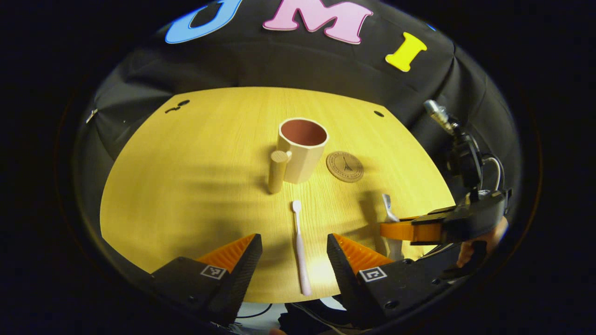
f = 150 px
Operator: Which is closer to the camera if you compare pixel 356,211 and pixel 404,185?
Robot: pixel 356,211
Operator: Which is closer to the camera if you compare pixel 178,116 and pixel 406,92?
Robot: pixel 178,116
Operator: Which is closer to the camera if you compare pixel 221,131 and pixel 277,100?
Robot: pixel 221,131
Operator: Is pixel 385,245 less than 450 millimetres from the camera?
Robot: yes
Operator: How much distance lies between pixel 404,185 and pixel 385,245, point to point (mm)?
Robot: ~192 millimetres
